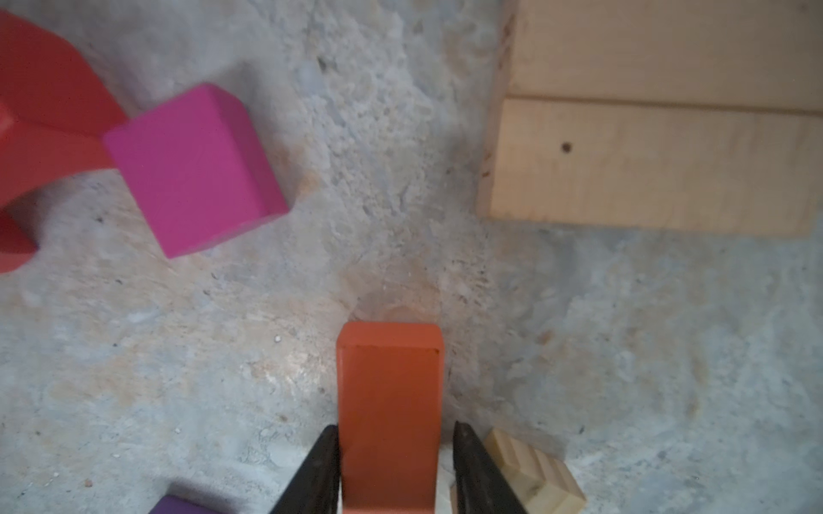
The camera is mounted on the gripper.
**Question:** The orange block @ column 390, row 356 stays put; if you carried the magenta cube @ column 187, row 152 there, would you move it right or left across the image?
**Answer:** right

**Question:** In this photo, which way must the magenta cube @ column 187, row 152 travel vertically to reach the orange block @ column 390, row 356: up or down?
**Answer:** down

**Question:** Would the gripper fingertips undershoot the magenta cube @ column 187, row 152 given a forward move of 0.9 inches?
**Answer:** no

